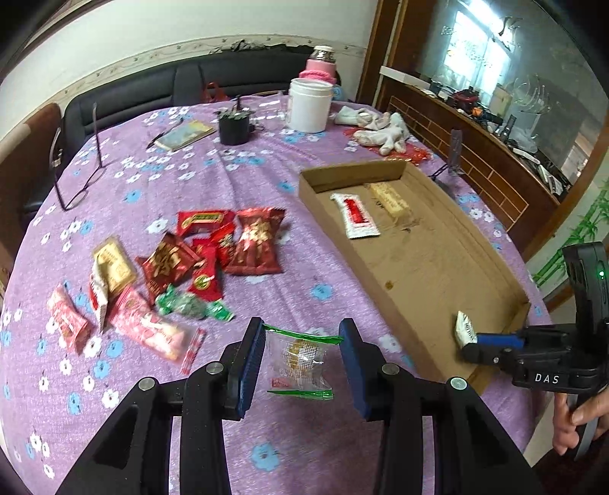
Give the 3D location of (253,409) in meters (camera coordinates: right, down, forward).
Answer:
(-0.037, 0.113, 0.151)

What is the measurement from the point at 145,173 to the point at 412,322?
0.430 meters

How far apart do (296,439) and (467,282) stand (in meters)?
0.266

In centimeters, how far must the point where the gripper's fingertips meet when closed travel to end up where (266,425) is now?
9.4

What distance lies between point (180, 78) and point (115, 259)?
1335 mm

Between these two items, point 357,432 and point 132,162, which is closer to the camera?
point 357,432

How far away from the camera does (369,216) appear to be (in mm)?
279

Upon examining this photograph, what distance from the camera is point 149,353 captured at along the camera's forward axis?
162mm

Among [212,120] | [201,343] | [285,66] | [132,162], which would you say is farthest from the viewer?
[285,66]

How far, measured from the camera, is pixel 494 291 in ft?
0.802

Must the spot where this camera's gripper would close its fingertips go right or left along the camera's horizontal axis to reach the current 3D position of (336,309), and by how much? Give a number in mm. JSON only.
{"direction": "right", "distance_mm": 33}

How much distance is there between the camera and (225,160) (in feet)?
1.079

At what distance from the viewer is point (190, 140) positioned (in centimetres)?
36.3

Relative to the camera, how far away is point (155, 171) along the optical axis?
30.6 cm

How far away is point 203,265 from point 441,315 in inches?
9.77

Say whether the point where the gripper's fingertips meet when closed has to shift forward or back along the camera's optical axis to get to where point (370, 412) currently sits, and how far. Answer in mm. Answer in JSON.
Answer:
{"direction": "back", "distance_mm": 67}

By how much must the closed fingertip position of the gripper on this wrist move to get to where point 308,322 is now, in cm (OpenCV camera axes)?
(0.7, 1.8, 7.1)

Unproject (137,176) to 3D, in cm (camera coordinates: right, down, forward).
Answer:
(-26.6, -13.9, 29.5)

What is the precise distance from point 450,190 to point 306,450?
0.477 meters

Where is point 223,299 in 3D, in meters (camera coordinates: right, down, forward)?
(-0.070, 0.034, 0.203)

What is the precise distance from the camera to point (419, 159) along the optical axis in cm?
39.8

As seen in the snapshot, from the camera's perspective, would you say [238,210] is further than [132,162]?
No

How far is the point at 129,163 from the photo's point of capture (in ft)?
1.045

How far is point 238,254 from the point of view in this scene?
21.4 centimetres

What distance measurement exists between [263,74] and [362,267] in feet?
4.753

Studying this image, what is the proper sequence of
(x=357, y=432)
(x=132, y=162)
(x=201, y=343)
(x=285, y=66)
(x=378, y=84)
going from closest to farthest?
(x=357, y=432) → (x=201, y=343) → (x=132, y=162) → (x=285, y=66) → (x=378, y=84)

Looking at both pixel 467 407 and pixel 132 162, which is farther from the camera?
pixel 132 162
